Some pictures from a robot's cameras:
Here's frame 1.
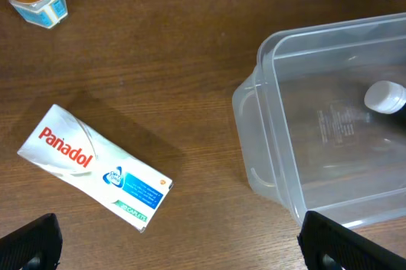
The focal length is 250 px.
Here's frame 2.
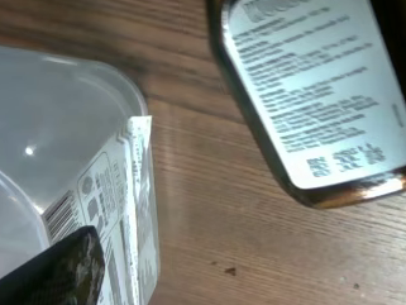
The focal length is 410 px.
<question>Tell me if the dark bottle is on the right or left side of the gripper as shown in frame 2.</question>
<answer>right</answer>
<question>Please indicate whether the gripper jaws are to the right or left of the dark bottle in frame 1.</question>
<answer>left</answer>
